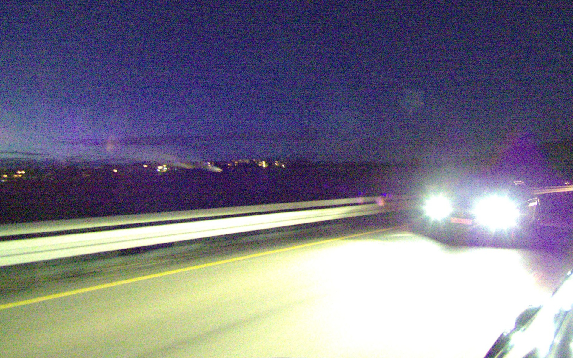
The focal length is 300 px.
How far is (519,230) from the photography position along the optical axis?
7.36 metres

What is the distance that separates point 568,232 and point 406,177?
66.6 metres

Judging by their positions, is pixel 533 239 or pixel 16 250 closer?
pixel 533 239

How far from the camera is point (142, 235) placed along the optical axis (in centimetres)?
6581

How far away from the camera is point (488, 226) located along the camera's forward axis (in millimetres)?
7125

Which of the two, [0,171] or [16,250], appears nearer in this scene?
[16,250]

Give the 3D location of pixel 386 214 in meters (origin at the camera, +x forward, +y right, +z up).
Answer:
(10.84, 3.78, -1.37)

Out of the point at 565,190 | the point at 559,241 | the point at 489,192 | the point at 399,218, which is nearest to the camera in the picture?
the point at 559,241

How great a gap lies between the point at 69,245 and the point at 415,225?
306 feet

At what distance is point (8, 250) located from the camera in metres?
20.7

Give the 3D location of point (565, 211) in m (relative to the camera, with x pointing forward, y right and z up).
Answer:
(13.59, 12.95, -1.57)

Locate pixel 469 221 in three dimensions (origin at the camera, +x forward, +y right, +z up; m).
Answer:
(7.26, 4.59, -1.08)

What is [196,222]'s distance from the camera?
7.07m

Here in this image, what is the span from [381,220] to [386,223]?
2.79ft

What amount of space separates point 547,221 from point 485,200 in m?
4.88

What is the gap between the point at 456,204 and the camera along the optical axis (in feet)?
24.9

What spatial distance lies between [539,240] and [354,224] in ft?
14.9

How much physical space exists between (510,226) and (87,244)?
77.4 metres

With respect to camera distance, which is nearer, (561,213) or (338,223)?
(338,223)

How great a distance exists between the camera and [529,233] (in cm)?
804

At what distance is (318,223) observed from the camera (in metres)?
9.47

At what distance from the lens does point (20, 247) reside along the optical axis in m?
22.2

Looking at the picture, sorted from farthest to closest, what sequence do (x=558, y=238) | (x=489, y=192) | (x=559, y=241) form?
(x=489, y=192) → (x=558, y=238) → (x=559, y=241)
